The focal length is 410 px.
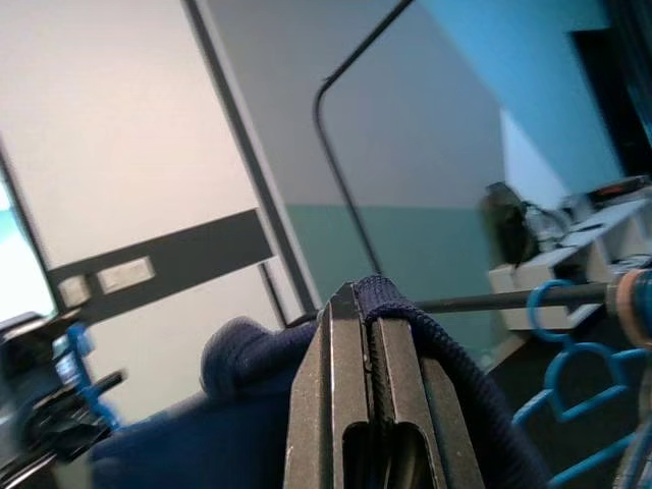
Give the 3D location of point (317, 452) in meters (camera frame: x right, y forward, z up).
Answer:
(-0.001, 0.063, -0.033)

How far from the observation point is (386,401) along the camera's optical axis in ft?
0.223

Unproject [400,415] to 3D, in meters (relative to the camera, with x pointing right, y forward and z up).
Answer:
(0.012, 0.065, -0.028)

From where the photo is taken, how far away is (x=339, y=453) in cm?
6.2

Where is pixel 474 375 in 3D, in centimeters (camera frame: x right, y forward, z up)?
(2.9, 8.1, -2.7)

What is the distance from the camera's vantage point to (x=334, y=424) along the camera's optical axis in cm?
6.5

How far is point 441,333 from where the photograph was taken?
8.4 centimetres

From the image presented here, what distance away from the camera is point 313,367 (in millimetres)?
77

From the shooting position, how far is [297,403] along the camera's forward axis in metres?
0.072

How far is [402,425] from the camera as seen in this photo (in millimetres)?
64

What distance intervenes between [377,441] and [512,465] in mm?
31

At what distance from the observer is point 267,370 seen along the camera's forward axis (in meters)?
0.108

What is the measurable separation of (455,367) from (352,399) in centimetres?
2.4

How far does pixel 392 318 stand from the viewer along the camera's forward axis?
83 mm

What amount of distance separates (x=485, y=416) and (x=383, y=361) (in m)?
0.023
